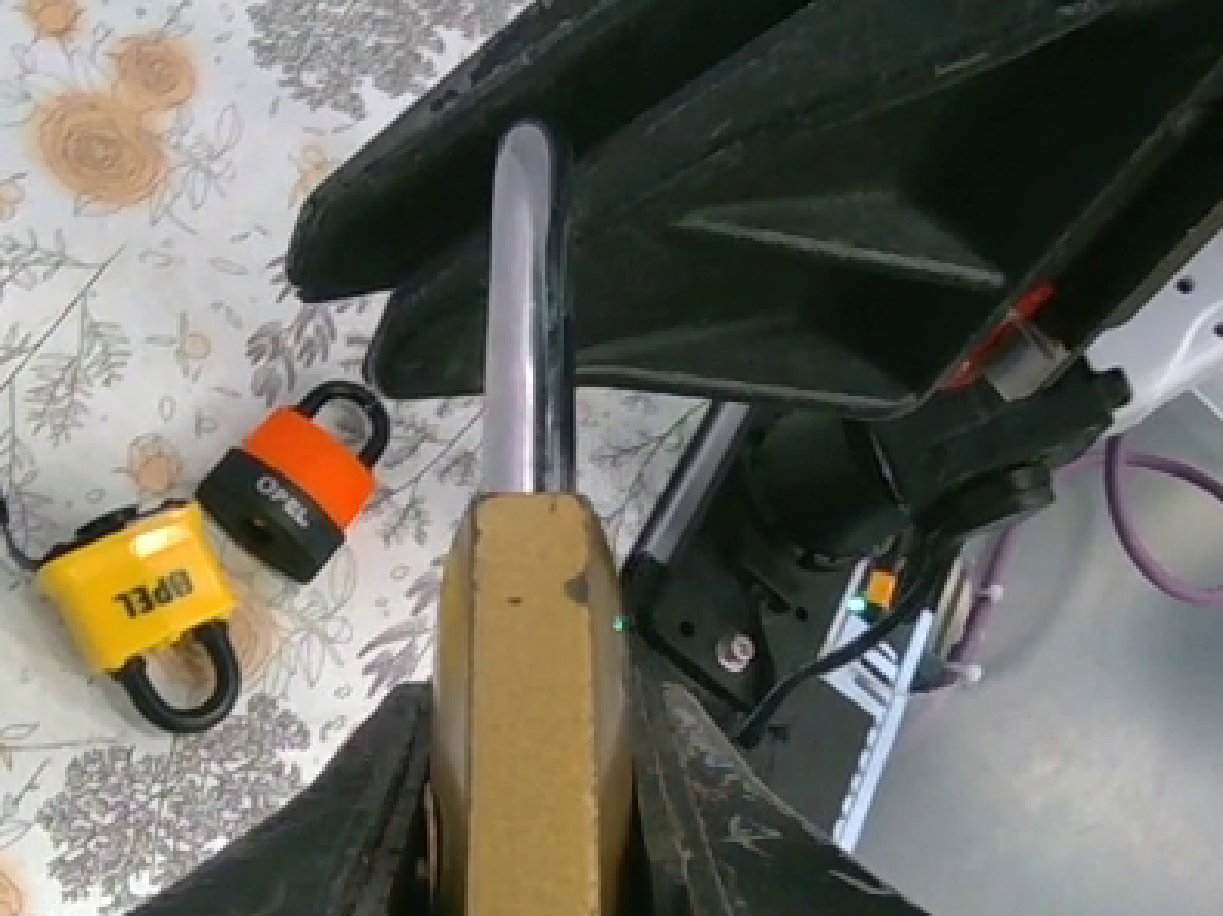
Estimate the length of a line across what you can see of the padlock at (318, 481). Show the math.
True size: about 4.2 cm
Opposite edges: (260, 423), (354, 518)
Size in pixels = sqrt((354 - 260)^2 + (518 - 423)^2) = 134 px
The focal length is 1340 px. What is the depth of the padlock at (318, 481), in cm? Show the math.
Distance from the camera = focal length * true size / size in pixels = 1340 * 4.2 / 134 = 42.0 cm
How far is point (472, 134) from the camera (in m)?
0.141
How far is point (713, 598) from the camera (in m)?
0.502
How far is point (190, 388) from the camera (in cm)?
43.8
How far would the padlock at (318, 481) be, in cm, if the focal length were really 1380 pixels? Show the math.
Distance from the camera = focal length * true size / size in pixels = 1380 * 4.2 / 134 = 43.3 cm
